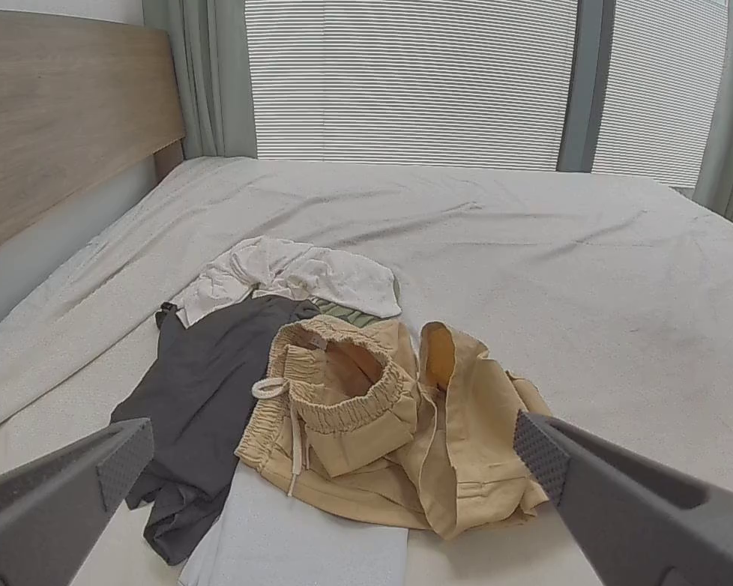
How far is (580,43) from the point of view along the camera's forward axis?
50.46 inches

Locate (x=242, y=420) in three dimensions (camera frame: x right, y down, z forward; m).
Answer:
(-0.120, 0.128, 0.370)

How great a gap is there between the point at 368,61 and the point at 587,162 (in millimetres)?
1000

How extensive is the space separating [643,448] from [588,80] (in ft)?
4.873

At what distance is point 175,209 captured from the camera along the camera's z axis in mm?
863

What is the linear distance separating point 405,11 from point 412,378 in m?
1.391

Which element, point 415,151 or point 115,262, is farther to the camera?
point 415,151

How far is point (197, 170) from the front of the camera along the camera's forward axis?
1.148 meters

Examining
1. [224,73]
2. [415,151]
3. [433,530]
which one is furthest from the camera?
[415,151]

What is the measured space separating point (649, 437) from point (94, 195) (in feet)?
3.738

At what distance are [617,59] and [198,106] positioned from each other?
5.478 feet

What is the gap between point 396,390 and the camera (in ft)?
1.115

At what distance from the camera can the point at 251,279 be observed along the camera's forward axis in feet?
1.846

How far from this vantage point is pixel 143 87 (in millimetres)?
913

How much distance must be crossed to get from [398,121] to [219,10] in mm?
775

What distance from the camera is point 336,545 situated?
0.969ft

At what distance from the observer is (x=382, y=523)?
32.4 centimetres

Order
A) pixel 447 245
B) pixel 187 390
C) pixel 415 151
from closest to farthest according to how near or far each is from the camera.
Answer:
1. pixel 187 390
2. pixel 447 245
3. pixel 415 151

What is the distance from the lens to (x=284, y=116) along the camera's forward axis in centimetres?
135.2

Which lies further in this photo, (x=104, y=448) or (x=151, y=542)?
(x=151, y=542)

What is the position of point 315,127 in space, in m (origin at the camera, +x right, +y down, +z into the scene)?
(-0.191, -0.631, 1.390)

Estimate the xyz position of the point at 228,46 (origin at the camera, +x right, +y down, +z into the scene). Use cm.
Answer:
(-44.9, -81.2, 107.0)

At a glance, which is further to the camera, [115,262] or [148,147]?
[148,147]
